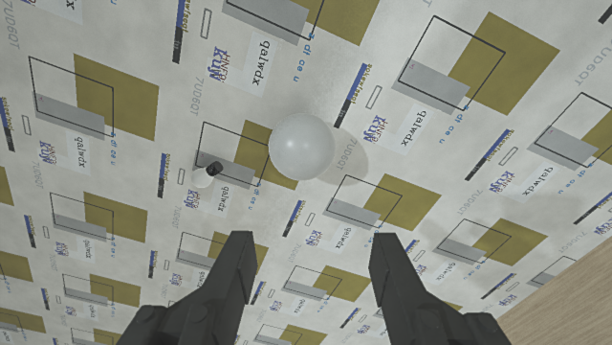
From where the camera stands, is the ball near (301,147) or point (313,103) closer?
Answer: ball near (301,147)
What's the depth to point (195,77) in cm?
Answer: 23.9
Let me know the depth of point (7,75). [cm]
Answer: 24.3
